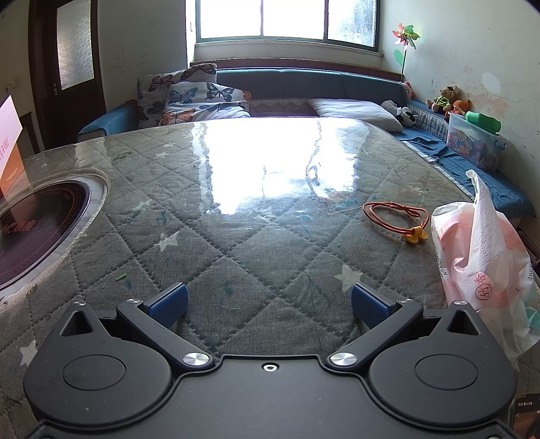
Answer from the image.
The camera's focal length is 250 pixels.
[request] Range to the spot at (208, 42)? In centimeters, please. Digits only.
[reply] 203.6
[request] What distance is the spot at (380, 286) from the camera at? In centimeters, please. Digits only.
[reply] 16.5
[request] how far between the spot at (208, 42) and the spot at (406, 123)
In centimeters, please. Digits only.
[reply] 202.7
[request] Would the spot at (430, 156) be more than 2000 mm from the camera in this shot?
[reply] Nope
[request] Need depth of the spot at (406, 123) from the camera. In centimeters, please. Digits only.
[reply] 170.2
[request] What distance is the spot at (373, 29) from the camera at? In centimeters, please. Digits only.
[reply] 217.1
